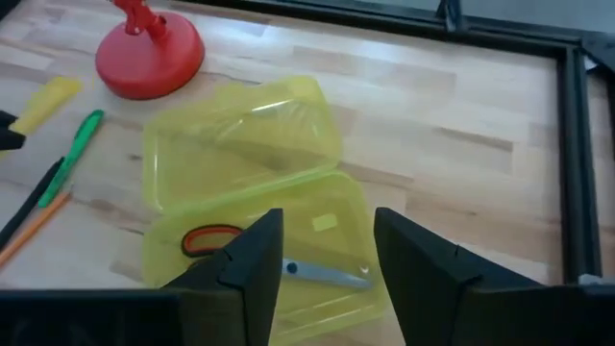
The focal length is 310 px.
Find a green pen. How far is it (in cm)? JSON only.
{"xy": [78, 144], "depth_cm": 39.7}
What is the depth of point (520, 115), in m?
0.371
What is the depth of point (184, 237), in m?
0.330
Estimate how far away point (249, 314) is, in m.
0.060
